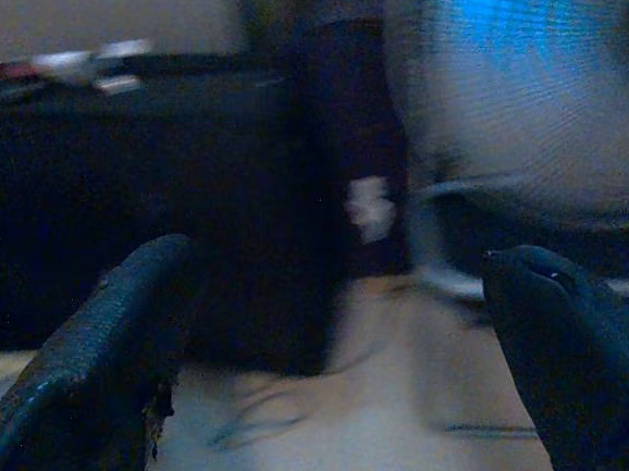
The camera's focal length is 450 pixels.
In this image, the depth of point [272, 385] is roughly 36 inches.
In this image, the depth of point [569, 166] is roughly 18 inches.
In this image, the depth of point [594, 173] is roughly 18 inches.
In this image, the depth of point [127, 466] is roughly 3 inches.
